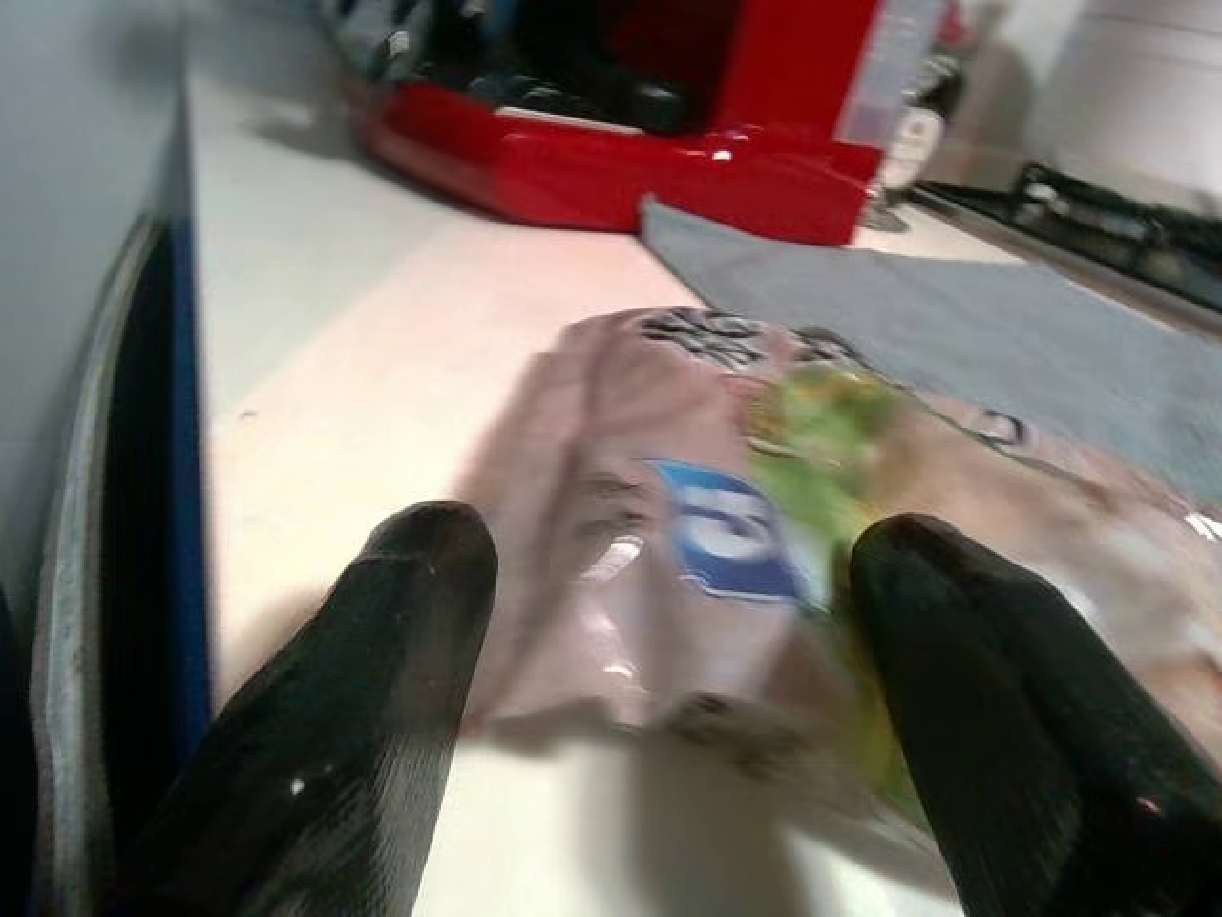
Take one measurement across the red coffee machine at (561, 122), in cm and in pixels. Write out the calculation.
Physical size: about 25.3 cm
Edges: (358, 122), (892, 122)
Apparent size = 892 - 358 = 534 px
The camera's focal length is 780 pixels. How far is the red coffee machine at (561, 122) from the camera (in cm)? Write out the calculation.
Depth = focal length * physical size / apparent size = 780 * 25.3 / 534 = 37.0 cm
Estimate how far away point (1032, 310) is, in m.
0.377
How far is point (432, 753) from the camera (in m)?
0.079
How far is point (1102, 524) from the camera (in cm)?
12.2
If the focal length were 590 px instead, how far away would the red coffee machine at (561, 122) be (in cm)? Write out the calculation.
Depth = focal length * physical size / apparent size = 590 * 25.3 / 534 = 28.0 cm
